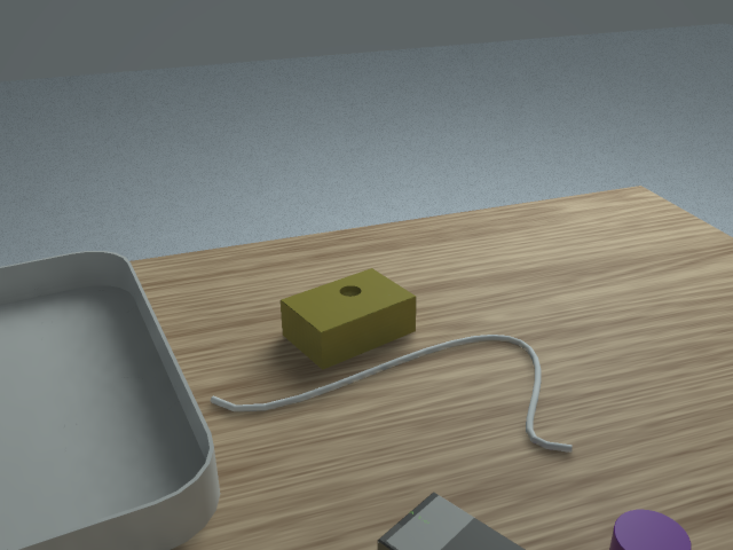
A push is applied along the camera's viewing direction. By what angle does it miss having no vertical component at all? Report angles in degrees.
28 deg

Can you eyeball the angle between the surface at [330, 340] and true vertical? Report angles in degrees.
0 deg

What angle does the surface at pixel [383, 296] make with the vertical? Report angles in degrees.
90 deg

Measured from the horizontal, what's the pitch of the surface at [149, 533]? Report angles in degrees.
90 deg

